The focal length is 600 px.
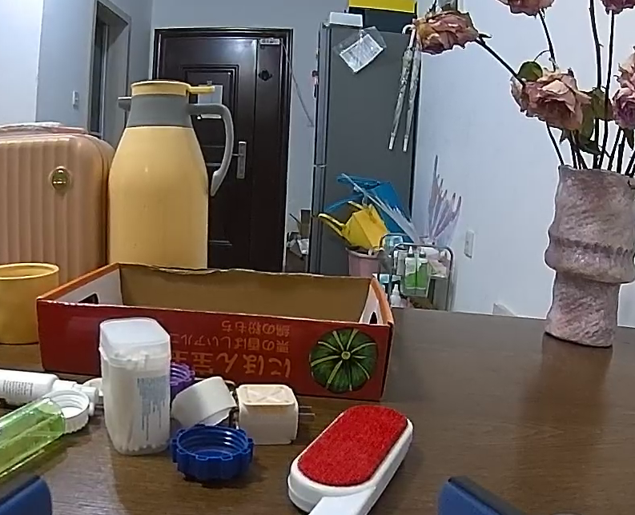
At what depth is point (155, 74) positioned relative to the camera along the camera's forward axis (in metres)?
4.817

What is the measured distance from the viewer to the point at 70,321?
50.5 centimetres

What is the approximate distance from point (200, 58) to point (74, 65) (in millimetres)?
1761

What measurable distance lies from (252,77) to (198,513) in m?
4.831

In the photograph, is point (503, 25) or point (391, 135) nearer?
point (503, 25)

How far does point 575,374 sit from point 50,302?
22.25 inches

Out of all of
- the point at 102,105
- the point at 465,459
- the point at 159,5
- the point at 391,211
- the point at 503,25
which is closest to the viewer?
the point at 465,459

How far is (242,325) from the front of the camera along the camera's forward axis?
1.643ft

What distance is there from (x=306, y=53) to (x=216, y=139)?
3.440 ft

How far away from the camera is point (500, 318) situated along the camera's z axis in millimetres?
872

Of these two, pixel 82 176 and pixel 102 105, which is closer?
pixel 82 176

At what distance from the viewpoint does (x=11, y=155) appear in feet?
2.348

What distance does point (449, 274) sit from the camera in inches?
92.52

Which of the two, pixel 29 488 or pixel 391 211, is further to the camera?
pixel 391 211

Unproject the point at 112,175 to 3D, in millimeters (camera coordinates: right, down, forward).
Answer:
(-269, -114, 758)

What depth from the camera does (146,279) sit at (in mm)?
725

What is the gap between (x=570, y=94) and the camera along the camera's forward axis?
23.65 inches

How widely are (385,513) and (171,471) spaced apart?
0.141 m

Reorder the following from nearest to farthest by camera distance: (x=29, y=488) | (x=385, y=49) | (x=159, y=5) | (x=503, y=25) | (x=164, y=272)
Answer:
(x=29, y=488) < (x=164, y=272) < (x=503, y=25) < (x=385, y=49) < (x=159, y=5)

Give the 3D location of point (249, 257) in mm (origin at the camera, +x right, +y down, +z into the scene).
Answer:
(-566, -5, 4967)

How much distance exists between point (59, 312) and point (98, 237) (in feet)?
0.896

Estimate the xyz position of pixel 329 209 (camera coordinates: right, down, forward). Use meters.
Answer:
(0.067, -0.258, 3.233)

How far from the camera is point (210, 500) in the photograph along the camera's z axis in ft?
1.090
